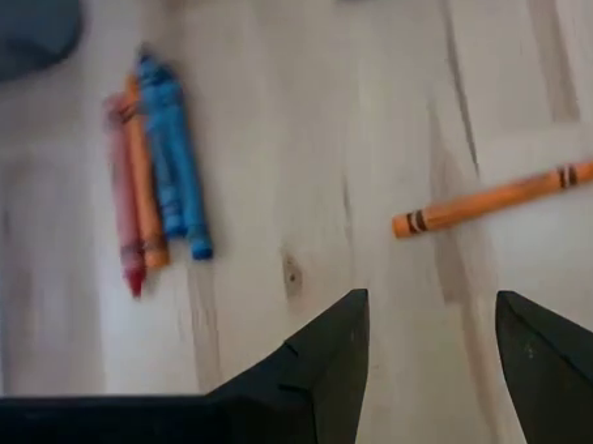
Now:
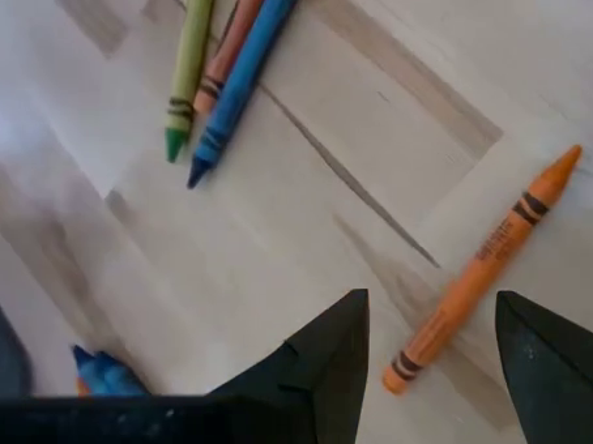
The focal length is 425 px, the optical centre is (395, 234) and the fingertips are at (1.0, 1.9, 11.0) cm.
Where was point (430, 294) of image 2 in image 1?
[460, 189]
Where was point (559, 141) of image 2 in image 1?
out of view
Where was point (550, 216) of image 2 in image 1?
[576, 189]
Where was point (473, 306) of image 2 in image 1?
[490, 211]
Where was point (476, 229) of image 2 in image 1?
[523, 166]
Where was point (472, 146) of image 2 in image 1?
[554, 111]
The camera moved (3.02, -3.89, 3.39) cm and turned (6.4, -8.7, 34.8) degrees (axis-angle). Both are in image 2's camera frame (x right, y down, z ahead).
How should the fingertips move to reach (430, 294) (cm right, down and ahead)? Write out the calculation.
In image 1: (460, 189)
Lens distortion: small
With the camera's turn undone = (460, 189) rotated by (-6.4, 8.7, -34.8) degrees = (499, 184)
Parallax in y = 184 - 294 = -110 px
Pixels from centre = 184 - 234 = -50 px
Depth = (focal length × move down - pixels from centre × move ahead) / parallax = (425 × (-3.89) - (-50) × 3.39) / (-110) = (-1653.25 - (-169.5)) / (-110) = -1483.75 / (-110) = 13.5 cm
Right of the camera = (x - centre x) × depth / focal length = (430 - 395) × 13.5 / 425 = 1.1 cm
Down from the camera = (y - centre y) × depth / focal length = (294 - 234) × 13.5 / 425 = 1.9 cm
From the fingertips = (right, down, depth) - fingertips = (1.1, 1.9, 13.5) - (1.0, 1.9, 11.0) = (0.1, 0.0, 2.5) cm
Between the fingers? no
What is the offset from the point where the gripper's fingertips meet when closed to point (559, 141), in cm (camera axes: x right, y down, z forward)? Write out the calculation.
In image 1: out of view, so can't triangulate
Depth by eye ≈ 12.3 cm
Right of the camera = (x - centre x) × depth / focal length = (559 - 395) × 12.3 / 425 = 4.7 cm
Down from the camera = (y - centre y) × depth / focal length = (141 - 234) × 12.3 / 425 = -2.7 cm
From the fingertips = (right, down, depth) - fingertips = (4.7, -2.7, 12.3) - (1.0, 1.9, 11.0) = (3.7, -4.6, 1.3) cm
Between the fingers? no
